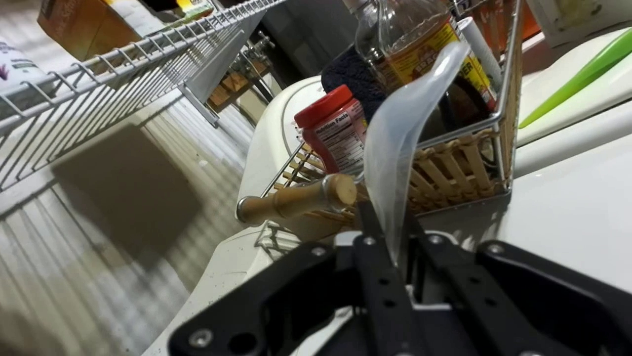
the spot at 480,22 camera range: 46.5 cm
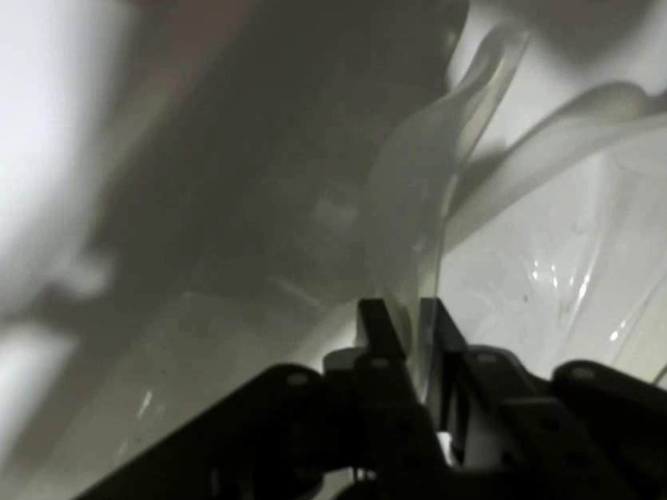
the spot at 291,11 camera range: 16.0 cm
